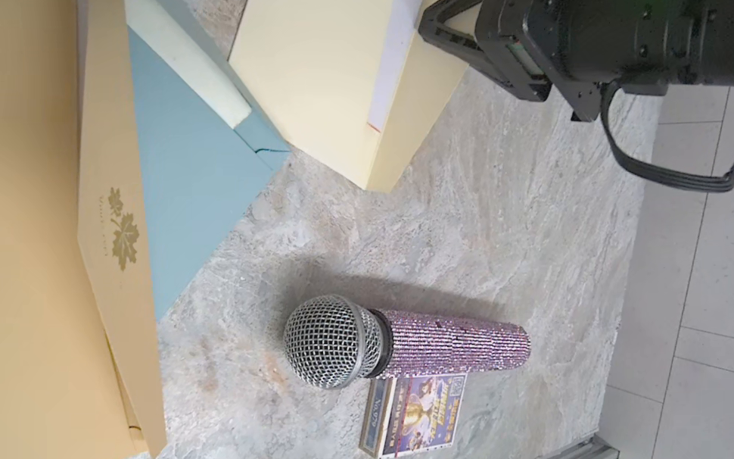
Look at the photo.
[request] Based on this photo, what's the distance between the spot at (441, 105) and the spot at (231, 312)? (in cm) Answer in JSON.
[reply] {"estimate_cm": 19.4}
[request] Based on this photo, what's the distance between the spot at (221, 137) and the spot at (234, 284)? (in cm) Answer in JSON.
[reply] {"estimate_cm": 7.1}
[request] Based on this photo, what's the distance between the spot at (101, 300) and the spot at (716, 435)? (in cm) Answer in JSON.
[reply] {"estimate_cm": 70.5}
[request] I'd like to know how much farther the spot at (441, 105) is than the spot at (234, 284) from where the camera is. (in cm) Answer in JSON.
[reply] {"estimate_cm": 9.4}
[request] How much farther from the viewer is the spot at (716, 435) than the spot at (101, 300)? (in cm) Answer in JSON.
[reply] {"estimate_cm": 40.5}
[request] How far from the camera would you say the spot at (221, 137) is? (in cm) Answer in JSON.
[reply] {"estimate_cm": 25.0}
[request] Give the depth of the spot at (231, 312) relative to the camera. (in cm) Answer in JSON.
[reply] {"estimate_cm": 26.5}
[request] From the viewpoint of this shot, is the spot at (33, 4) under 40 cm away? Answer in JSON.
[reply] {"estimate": true}
